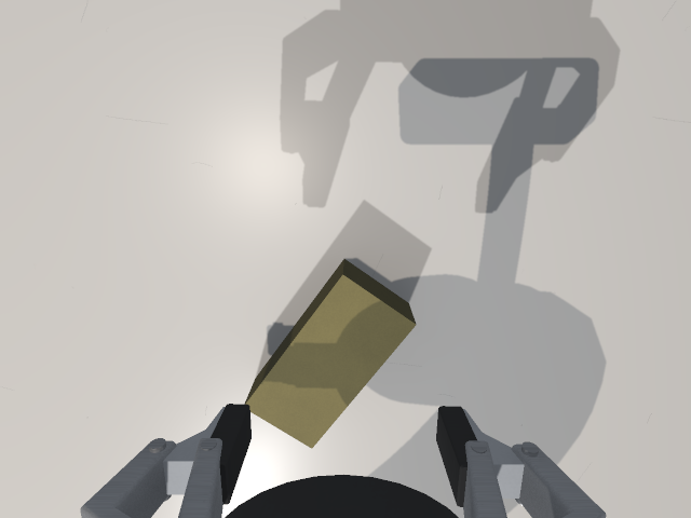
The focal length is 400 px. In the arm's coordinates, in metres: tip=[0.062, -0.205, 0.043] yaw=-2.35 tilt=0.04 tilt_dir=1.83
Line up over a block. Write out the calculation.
Block: pixel (330, 354)
Going straight down, the gripper lands at: (346, 364)
Offset right in the picture ≈ -0.008 m
Offset up in the picture ≈ 0.005 m
Picture right, in the arm's axes = (cos(yaw), sin(yaw)) = (cos(-2.35), sin(-2.35)) = (-0.703, -0.711)
Picture up, in the arm's axes = (-sin(yaw), cos(yaw)) = (0.711, -0.703)
Move = offset right * picture right + offset up * picture up = -0.008 * (-0.703, -0.711) + 0.005 * (0.711, -0.703) = (0.009, 0.002) m
New position = tip + move = (0.062, -0.205) + (0.009, 0.002) = (0.071, -0.203) m
Distance to move = sqrt(0.009^2 + 0.002^2) = 0.009 m
Lined up before moving (within 0.02 m)? 0.009 < 0.02, so yes
